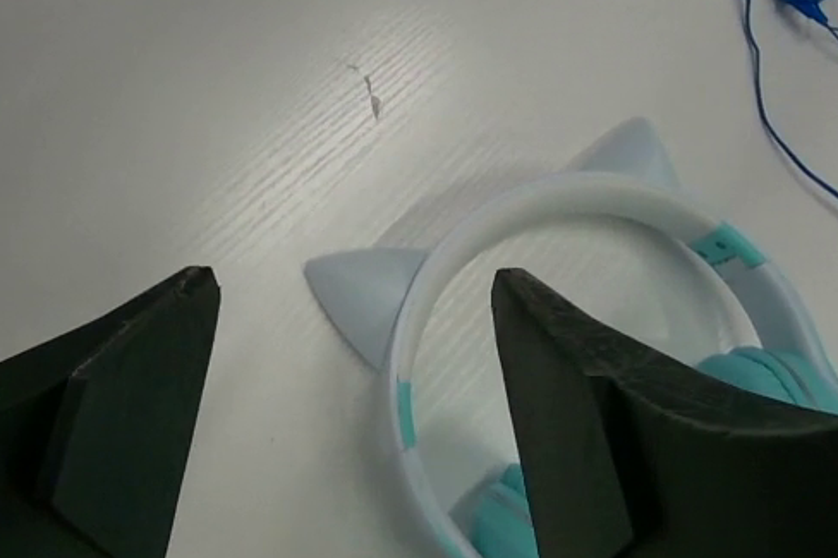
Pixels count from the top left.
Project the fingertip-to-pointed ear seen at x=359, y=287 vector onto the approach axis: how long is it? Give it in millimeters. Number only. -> 68
